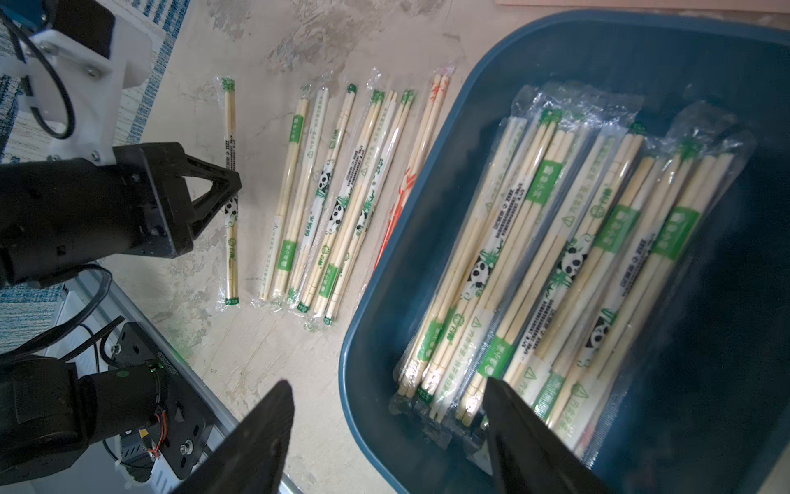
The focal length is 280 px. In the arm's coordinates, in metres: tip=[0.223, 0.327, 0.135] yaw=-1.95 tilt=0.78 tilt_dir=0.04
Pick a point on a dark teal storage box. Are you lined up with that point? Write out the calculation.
Dark teal storage box: at (700, 427)
Where the gripper would land, going straight down: (448, 360)
Gap right in the image ≈ 0.114 m
Gap up in the image ≈ -0.017 m
Image right, in the arm's axes = (cos(yaw), sin(yaw)) = (cos(-1.95), sin(-1.95)) = (-0.370, -0.929)
Image up, in the arm's axes = (-sin(yaw), cos(yaw)) = (0.929, -0.370)
Move = gap right * image right + gap up * image up = 0.114 * (-0.370, -0.929) + (-0.017) * (0.929, -0.370) = (-0.058, -0.100) m
New position = tip + move = (0.223, 0.327) + (-0.058, -0.100) = (0.165, 0.227) m
Length of the move = sqrt((-0.058)^2 + (-0.100)^2) = 0.116 m
Lined up (within 0.02 m)? 0.116 >= 0.02, so no
